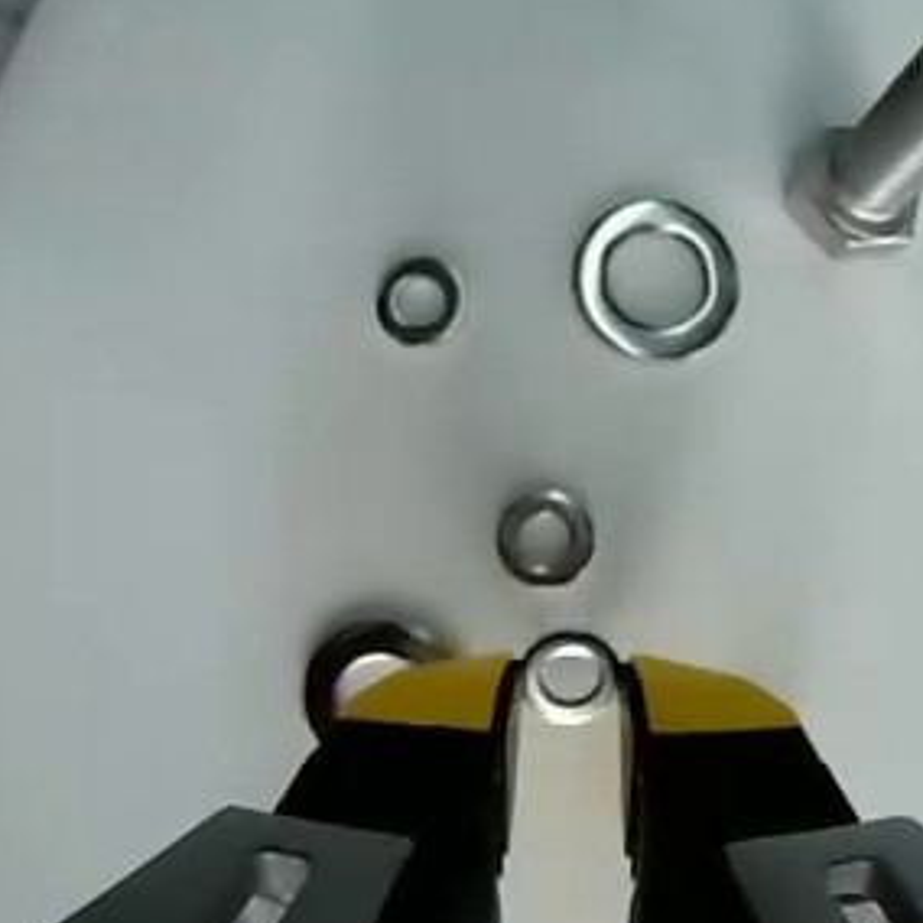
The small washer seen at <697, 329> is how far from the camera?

About 14.1 centimeters

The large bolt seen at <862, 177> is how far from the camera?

About 12.6 centimeters

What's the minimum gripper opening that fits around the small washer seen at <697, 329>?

About 3.4 centimeters

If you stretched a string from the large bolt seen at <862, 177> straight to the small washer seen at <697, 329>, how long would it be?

About 4.7 centimeters

